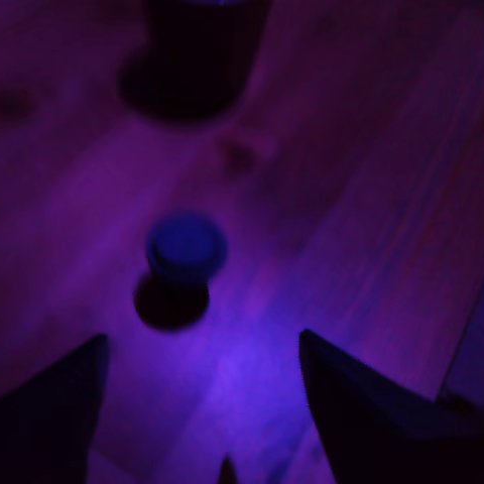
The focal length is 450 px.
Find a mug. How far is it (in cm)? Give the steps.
Pixel: (195, 50)
Edge pixels: (151, 52), (255, 52)
Size in pixels = 255 - 151 = 104 px
Physical size ≈ 6.5 cm
Distance from the camera = focal length · physical size / size in pixels = 450 · 6.5 / 104 = 28.1 cm
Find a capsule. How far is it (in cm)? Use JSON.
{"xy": [185, 247], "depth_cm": 19.9}
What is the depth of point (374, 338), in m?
0.225
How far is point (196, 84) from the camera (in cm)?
29.3
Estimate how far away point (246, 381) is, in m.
0.212
